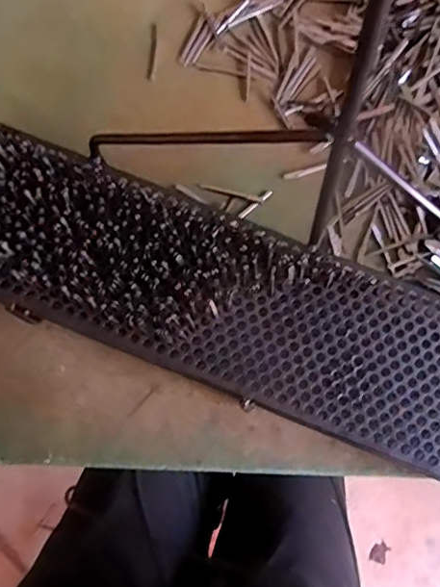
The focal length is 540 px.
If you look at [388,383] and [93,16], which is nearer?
[388,383]

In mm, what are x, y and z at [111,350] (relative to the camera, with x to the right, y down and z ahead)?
(-100, 56, 515)

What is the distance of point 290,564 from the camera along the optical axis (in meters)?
0.483

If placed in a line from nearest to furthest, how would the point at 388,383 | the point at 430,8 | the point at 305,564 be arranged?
the point at 388,383 → the point at 305,564 → the point at 430,8

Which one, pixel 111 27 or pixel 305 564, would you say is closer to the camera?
pixel 305 564

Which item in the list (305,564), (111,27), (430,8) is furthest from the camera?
(111,27)

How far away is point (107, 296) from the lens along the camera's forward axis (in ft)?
1.471

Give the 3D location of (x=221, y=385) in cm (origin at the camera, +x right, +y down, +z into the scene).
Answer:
(0.3, 7.6, 43.6)

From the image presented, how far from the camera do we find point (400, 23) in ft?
1.789

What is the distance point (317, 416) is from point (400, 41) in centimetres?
39.3

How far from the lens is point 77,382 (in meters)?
0.508

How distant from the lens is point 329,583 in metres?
0.475

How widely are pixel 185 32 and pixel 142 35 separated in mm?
46

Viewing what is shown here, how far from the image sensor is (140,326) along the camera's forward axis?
445 mm

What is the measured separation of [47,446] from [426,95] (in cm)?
48.6

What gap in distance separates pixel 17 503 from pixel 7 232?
753mm

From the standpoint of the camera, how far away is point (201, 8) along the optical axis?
1.995 ft

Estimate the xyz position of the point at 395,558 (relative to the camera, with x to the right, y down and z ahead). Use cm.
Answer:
(33.2, 50.5, 95.6)

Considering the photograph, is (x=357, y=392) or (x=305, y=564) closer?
(x=357, y=392)

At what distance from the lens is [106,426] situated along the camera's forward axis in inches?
19.40

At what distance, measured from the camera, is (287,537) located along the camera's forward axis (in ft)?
1.607

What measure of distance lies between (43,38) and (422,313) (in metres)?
0.491

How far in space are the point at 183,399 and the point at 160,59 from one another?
0.362 metres
